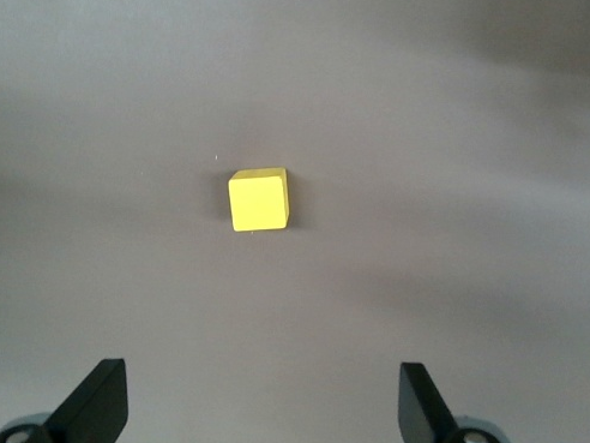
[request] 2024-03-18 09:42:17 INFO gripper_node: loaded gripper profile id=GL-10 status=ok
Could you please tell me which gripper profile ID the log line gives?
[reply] GL-10
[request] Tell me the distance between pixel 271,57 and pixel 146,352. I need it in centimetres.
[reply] about 35.2 cm
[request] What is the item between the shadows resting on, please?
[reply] A plain grey surface.
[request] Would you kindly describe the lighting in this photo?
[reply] Dim and uneven, with soft shadows.
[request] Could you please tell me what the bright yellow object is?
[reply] It is a small yellow cube-shaped block.
